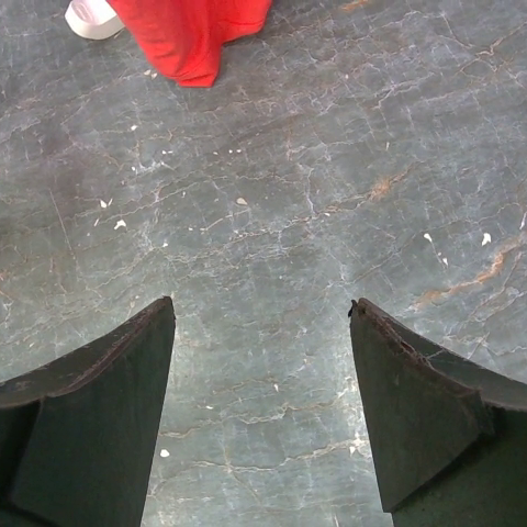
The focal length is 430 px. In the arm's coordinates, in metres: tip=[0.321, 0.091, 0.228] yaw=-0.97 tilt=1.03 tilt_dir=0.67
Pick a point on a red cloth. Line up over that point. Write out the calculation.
Red cloth: pixel (180, 33)
Where the gripper would land: (290, 318)
Error right in the picture ≈ -0.076 m
Error up in the picture ≈ 0.208 m
Picture right, in the arm's axes = (cos(yaw), sin(yaw)) = (cos(-0.97), sin(-0.97)) = (0.565, -0.825)
Picture up, in the arm's axes = (-sin(yaw), cos(yaw)) = (0.825, 0.565)
Move = error right · picture right + error up · picture up = -0.076 · (0.565, -0.825) + 0.208 · (0.825, 0.565) = (0.129, 0.180) m
New position = tip + move = (0.321, 0.091) + (0.129, 0.180) = (0.450, 0.271) m
Distance to move = √(0.129² + 0.180²) = 0.221 m
Already lined up (within 0.02 m)? 0.221 ≥ 0.02, so no
